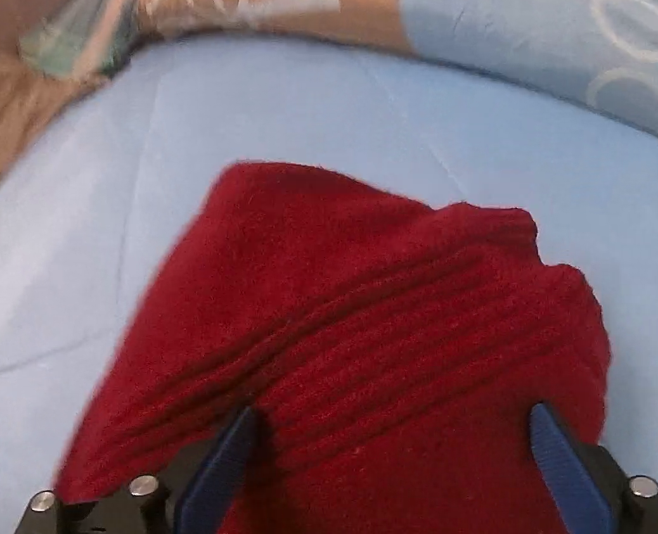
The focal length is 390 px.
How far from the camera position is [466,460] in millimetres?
99

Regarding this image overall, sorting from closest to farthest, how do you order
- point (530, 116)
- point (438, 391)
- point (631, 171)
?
point (438, 391)
point (631, 171)
point (530, 116)

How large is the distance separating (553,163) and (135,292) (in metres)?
0.312

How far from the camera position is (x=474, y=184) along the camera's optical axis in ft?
0.813

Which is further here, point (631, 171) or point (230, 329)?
point (631, 171)

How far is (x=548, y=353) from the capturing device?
11.4 cm

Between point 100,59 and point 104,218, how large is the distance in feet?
1.804

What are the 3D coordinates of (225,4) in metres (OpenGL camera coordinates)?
(-0.158, 0.369, -0.449)

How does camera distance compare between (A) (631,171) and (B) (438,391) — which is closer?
(B) (438,391)

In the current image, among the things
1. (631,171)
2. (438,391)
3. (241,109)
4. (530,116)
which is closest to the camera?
(438,391)

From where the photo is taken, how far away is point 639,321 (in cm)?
16.5

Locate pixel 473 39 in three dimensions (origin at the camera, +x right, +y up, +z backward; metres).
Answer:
(0.128, 0.223, -0.313)

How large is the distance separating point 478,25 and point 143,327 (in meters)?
0.362

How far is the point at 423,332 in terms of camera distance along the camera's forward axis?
0.117 metres

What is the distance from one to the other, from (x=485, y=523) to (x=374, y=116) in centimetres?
30.6

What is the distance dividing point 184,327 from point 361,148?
8.38 inches

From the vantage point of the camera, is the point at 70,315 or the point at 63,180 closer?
the point at 70,315

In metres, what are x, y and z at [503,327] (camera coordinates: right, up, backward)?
(0.056, -0.019, -0.117)

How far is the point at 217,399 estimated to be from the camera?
0.368ft

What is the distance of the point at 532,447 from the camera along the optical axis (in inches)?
3.89

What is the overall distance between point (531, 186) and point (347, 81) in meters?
0.221

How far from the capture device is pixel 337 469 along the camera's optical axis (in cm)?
10.0

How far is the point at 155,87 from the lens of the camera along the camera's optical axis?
476 millimetres
